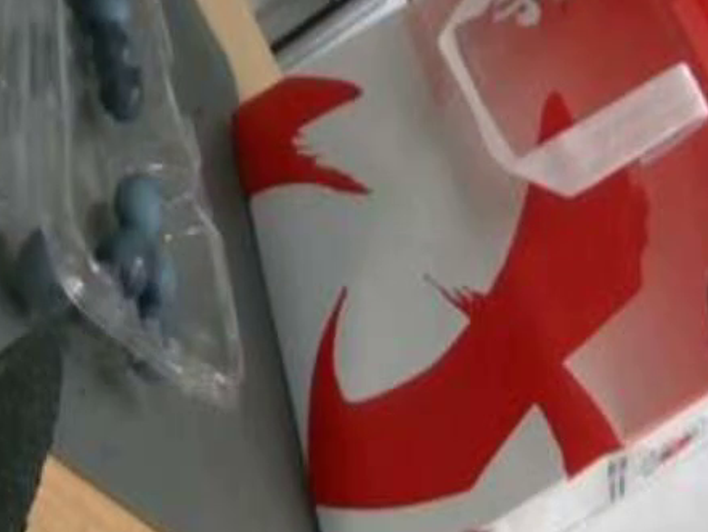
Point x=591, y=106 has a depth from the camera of 43.1 cm.
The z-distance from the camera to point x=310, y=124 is 53.0 cm.
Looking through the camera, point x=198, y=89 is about 50.6 cm away.
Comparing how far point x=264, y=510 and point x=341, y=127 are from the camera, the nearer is point x=264, y=510.
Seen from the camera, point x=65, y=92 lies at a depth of 28.4 cm.
